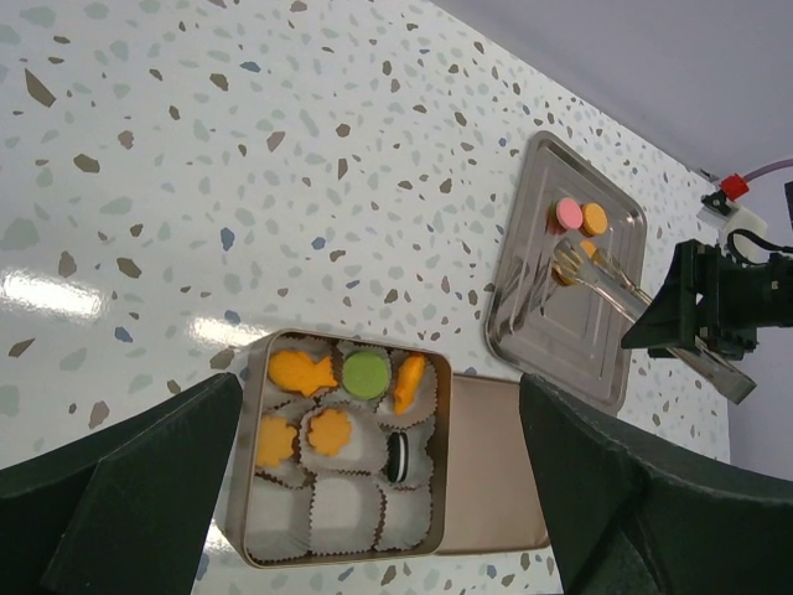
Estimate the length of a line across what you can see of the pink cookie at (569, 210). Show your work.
True span ≈ 4.5 cm
Endpoints: (569, 198), (569, 229)
Apparent span = 229 - 198 = 31 px
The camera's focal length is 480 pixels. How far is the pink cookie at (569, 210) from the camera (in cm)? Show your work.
Distance from the camera = focal length * true span / apparent span = 480 * 4.5 / 31 = 69.7 cm
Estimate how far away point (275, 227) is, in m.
0.466
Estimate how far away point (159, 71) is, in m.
0.436
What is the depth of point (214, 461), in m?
0.127
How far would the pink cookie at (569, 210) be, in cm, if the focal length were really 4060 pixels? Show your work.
Distance from the camera = focal length * true span / apparent span = 4060 * 4.5 / 31 = 589.4 cm
